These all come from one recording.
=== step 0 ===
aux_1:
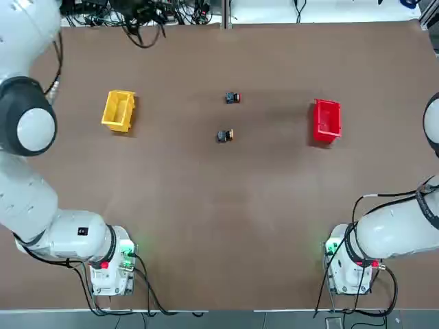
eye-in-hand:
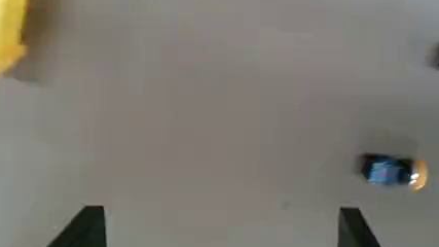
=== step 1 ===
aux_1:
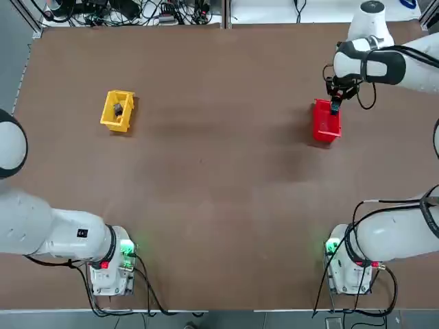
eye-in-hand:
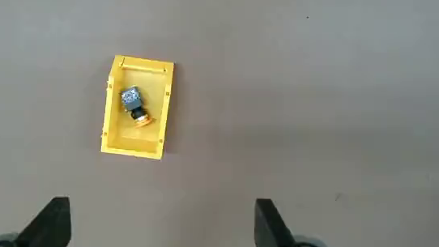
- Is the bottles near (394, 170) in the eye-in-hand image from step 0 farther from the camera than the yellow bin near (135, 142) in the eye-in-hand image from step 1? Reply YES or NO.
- NO
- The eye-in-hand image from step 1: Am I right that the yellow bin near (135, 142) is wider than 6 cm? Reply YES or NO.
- YES
